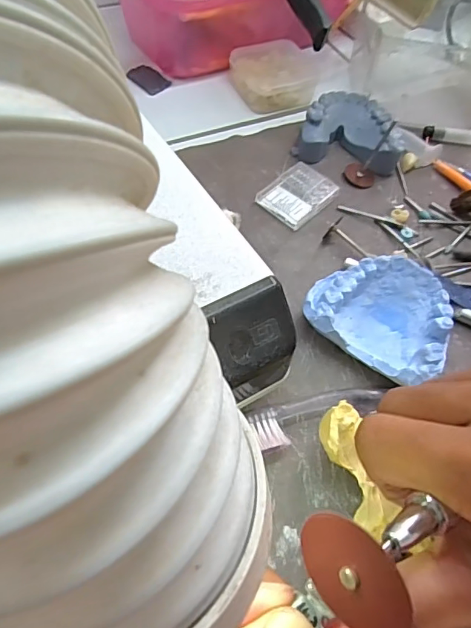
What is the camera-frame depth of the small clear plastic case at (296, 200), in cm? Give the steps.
Edges: (275, 217), (320, 173)
Physical span across the line of sight ≈ 4.0 cm
Span in pixels = √((320 - 275)² + (217 - 173)²) = 63 px
Focal length ≈ 470 px
Depth = focal length · physical span / span in pixels = 470 · 4.0 / 63 = 29.8 cm
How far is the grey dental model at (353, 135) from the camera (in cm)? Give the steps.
Edges: (299, 132), (405, 150)
Physical span across the line of sight ≈ 7.3 cm
Span in pixels = √((405 - 299)² + (150 - 132)²) = 108 px
Depth = focal length · physical span / span in pixels = 470 · 7.3 / 108 = 31.8 cm
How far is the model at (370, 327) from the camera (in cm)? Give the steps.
Edges: (303, 314), (453, 314)
Physical span across the line of sight ≈ 7.6 cm
Span in pixels = 453 - 303 = 150 px
Depth = focal length · physical span / span in pixels = 470 · 7.6 / 150 = 23.8 cm
